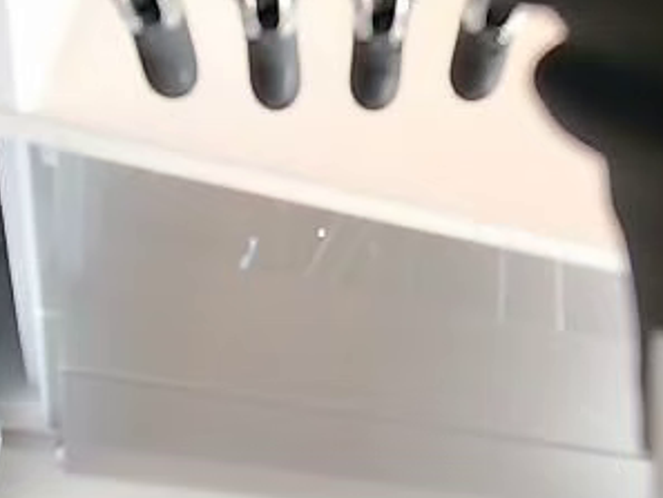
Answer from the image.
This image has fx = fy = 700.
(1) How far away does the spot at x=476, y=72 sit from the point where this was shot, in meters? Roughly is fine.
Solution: 0.19
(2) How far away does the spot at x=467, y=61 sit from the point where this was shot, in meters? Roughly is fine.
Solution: 0.18
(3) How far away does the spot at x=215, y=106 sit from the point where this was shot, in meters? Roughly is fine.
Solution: 0.31
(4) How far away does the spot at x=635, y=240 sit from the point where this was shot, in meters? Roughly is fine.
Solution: 0.07
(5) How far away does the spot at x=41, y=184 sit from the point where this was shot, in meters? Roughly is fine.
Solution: 0.49
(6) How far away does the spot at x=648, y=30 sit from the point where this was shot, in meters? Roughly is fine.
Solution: 0.06
